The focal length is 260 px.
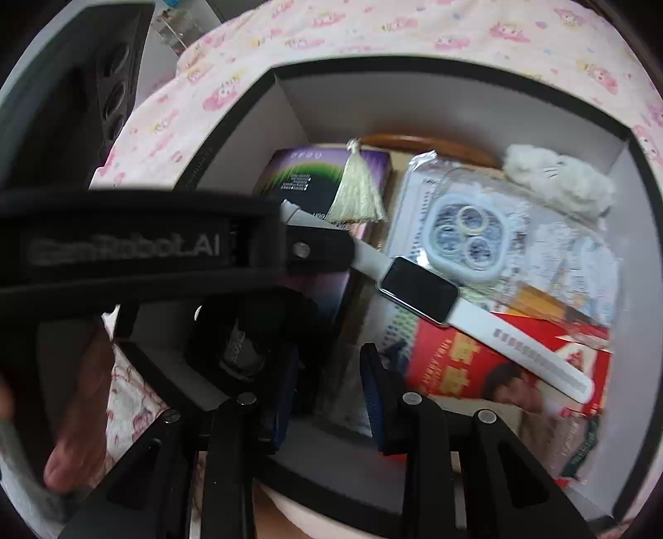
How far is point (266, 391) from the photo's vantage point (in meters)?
0.085

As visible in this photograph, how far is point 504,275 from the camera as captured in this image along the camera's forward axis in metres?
0.114

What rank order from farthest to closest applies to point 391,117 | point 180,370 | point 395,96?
point 391,117, point 395,96, point 180,370

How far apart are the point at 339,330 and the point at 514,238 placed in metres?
0.116

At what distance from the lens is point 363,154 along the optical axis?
17.1 cm

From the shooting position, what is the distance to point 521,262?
0.367ft

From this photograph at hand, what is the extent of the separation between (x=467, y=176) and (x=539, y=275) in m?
0.082

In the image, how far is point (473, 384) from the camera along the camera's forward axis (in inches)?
4.41

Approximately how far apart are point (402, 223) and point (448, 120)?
99mm

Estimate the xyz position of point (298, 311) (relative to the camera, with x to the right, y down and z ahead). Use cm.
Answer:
(-1.6, 1.6, 14.4)

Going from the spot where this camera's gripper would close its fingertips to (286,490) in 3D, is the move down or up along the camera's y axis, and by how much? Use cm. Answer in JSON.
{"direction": "down", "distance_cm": 3.4}

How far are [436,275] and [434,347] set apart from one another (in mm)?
39

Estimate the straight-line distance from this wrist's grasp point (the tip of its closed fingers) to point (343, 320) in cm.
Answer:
2.3

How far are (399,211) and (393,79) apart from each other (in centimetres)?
10.2

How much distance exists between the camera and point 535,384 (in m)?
0.098

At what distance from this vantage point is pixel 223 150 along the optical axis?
0.509 feet

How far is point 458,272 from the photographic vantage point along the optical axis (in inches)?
4.84

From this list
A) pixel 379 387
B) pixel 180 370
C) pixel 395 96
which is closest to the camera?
pixel 379 387

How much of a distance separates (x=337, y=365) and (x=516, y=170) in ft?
0.599

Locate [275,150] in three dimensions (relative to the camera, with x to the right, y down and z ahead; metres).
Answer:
(-0.046, -0.119, 0.204)

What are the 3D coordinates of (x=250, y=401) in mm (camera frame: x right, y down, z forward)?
(-26, 40, 77)

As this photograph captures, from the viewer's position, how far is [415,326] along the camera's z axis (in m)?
0.132

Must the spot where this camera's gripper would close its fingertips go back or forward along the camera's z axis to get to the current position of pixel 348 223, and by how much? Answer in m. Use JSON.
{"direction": "forward", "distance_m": 0.028}

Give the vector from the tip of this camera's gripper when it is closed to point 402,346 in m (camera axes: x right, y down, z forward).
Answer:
(0.040, -0.002, 0.003)

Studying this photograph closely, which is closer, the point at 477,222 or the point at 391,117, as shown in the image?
the point at 477,222

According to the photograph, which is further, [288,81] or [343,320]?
[288,81]

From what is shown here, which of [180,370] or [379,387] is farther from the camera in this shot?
[180,370]
